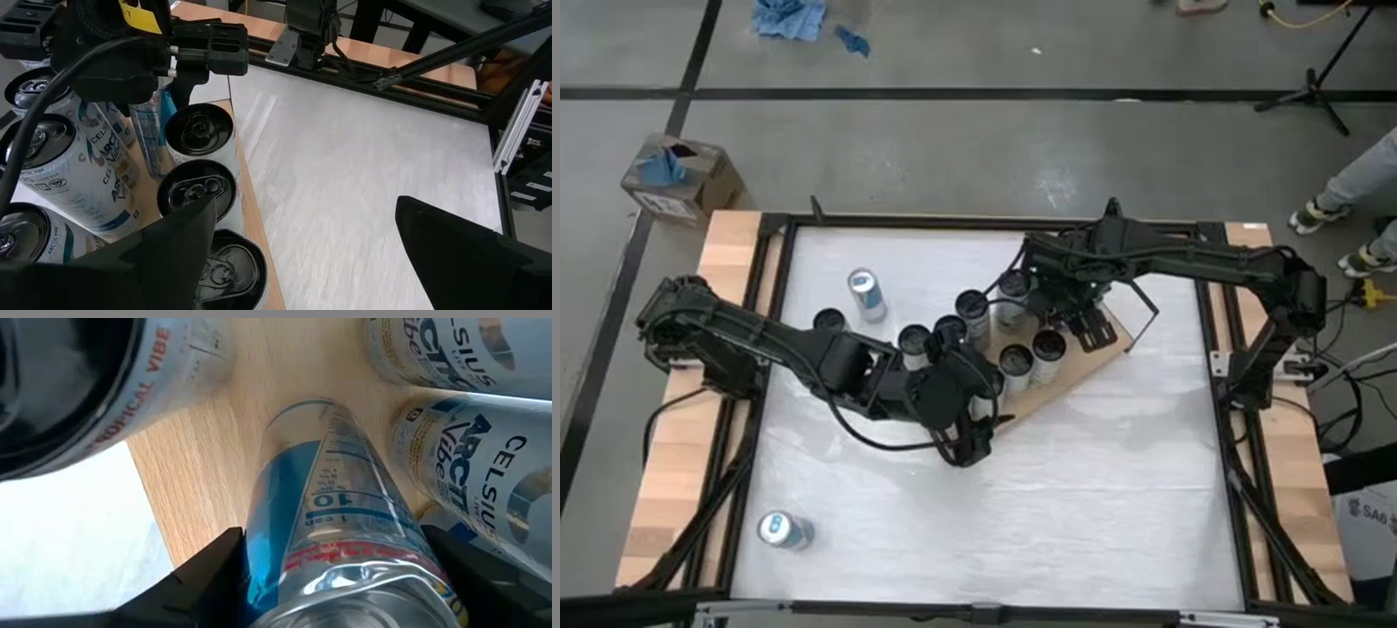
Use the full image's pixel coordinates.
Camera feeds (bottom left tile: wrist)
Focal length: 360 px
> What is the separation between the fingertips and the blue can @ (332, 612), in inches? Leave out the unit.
1.6
